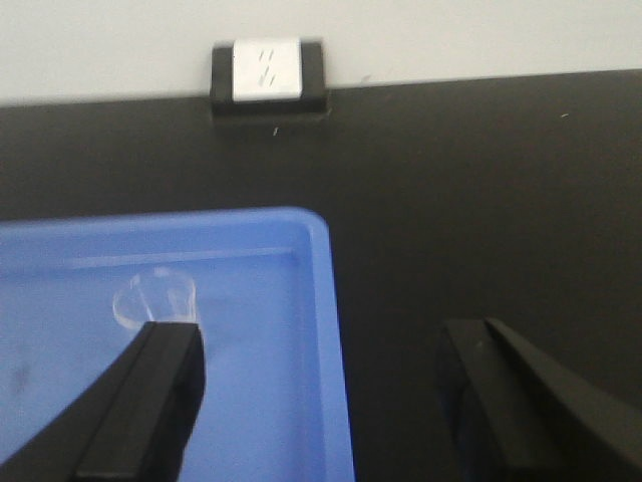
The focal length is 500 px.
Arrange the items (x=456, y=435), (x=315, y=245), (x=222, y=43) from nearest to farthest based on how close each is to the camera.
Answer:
1. (x=456, y=435)
2. (x=315, y=245)
3. (x=222, y=43)

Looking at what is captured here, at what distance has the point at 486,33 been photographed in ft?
2.120

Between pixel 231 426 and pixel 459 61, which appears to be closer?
pixel 231 426

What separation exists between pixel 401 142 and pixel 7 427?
0.440 meters

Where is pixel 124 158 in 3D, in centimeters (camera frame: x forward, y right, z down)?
(55.6, -21.9, -7.4)

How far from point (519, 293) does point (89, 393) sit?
0.353 meters

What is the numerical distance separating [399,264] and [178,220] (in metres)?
0.187

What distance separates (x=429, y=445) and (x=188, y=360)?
0.234 m

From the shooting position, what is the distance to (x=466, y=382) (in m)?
0.094

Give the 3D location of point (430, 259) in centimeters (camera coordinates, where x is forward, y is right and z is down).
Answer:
(41.5, 9.1, 2.9)

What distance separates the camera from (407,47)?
0.657 meters

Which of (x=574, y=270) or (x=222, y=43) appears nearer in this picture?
(x=574, y=270)

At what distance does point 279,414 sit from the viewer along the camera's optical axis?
0.311 m

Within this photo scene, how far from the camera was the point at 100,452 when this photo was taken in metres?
0.073

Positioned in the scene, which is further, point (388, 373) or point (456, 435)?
point (388, 373)

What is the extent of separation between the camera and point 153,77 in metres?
0.680

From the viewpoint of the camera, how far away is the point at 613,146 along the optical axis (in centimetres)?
53.9

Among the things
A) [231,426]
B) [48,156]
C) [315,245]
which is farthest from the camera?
[48,156]

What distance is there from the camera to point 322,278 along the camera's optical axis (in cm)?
36.4

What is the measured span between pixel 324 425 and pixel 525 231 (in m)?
0.263

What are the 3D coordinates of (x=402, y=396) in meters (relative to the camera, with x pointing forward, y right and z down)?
(0.318, 0.052, 0.109)

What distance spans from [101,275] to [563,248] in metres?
0.381

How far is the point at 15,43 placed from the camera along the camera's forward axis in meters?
0.656
